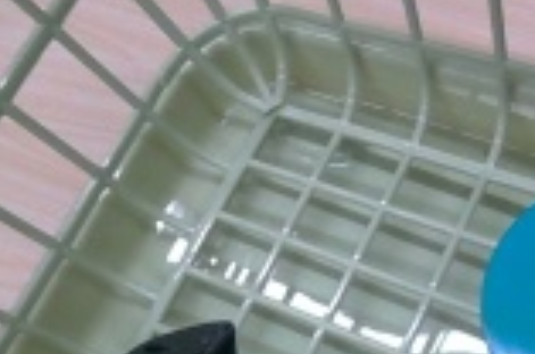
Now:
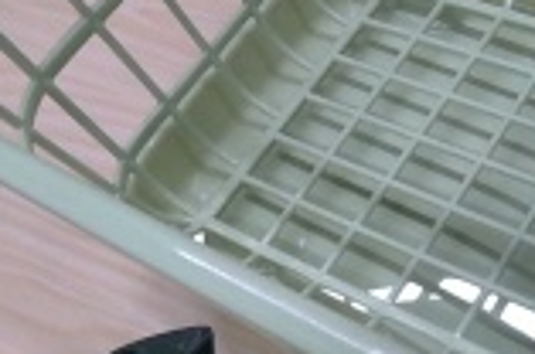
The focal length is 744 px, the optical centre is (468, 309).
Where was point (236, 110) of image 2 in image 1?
[109, 287]
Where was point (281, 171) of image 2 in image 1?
out of view
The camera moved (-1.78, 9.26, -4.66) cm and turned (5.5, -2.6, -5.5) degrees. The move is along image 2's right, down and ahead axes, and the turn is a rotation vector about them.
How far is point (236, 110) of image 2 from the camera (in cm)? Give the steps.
In image 1: (109, 287)
Lens distortion: small
Corrected for the turn = (109, 287) rotated by (-5.5, 2.6, 5.5) degrees = (150, 326)
Shift in y = 326 - 110 = 216 px
Pixels from centre = 326 - 309 = 17 px
Depth = (focal length · move down - pixels from centre · move ahead) / shift = (744 · 9.26 - 17 · (-4.66)) / 216 = (6889.44 - (-79.22)) / 216 = 6968.66 / 216 = 32.3 cm
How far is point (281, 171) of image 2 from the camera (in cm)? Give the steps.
In image 1: out of view, so can't triangulate
Depth by eye ≈ 31.0 cm
